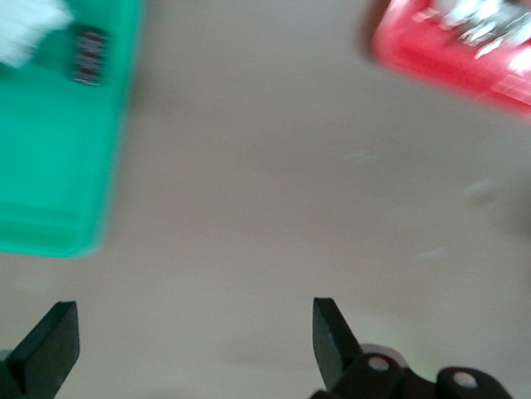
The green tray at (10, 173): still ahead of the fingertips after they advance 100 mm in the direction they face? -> Yes
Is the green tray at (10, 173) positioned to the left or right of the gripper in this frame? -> left
